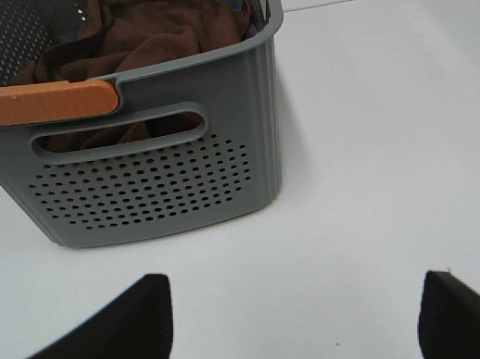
Input: If this photo were flipped top-to-bottom, on which side would the orange handle grip appear, right or left?
Output: left
Input: Which side edge of the frame is the orange handle grip closest to: left or right?
Output: left
